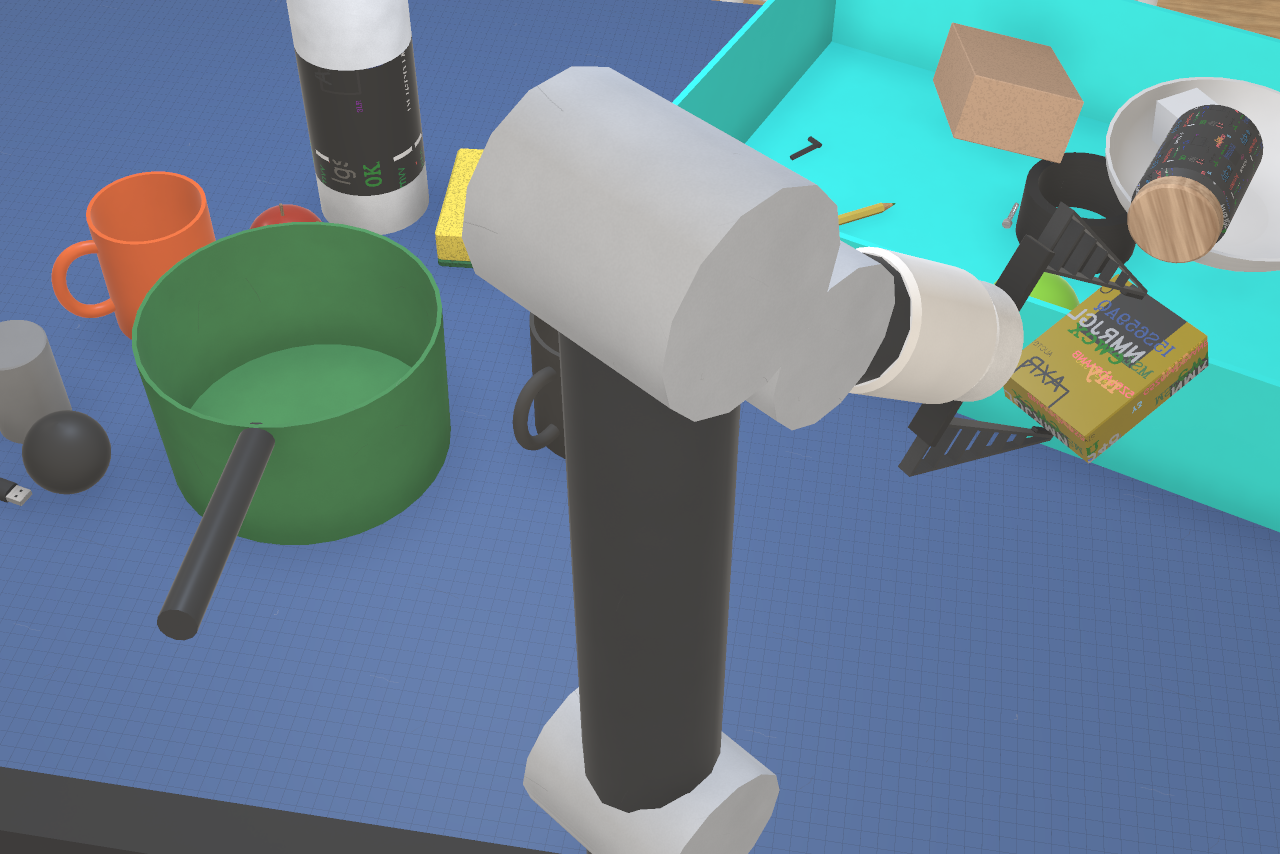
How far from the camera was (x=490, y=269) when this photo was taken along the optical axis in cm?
50.9

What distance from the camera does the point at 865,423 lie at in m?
1.15

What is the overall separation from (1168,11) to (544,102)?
3.177 ft

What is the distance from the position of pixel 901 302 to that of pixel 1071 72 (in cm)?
74.5

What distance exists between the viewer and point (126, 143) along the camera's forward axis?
1373 mm

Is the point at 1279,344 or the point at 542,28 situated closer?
the point at 1279,344

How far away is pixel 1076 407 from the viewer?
88.9 centimetres

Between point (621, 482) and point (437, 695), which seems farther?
point (437, 695)

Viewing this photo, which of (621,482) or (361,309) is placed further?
(361,309)

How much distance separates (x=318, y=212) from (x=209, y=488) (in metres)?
0.34

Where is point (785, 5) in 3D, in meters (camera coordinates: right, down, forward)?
(0.122, -0.352, 1.343)

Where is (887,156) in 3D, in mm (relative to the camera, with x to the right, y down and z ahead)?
(210, -230, 1364)

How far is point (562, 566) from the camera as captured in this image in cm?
105.4

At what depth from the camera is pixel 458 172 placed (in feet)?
4.24

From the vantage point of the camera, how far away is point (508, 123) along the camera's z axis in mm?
492

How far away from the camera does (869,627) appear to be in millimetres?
1022
